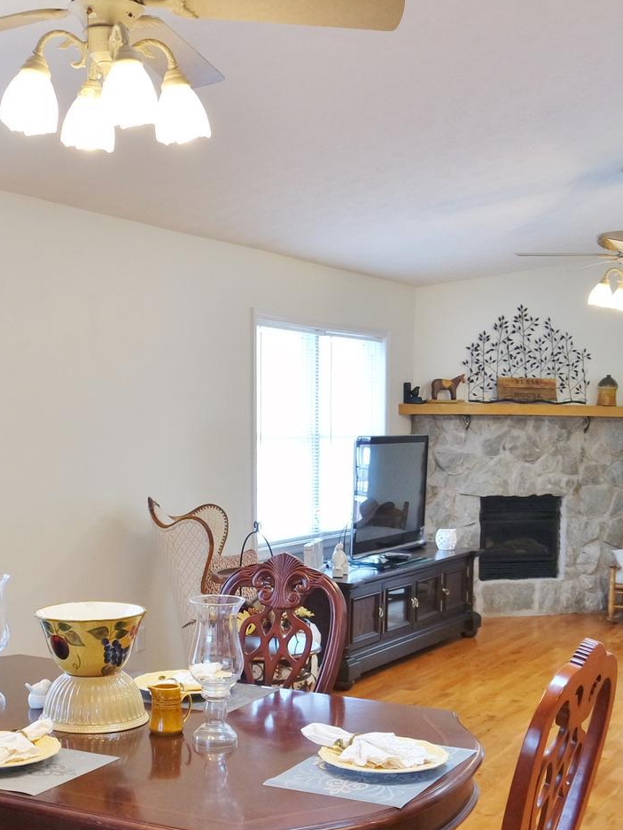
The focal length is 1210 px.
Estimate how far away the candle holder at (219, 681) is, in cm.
274.8
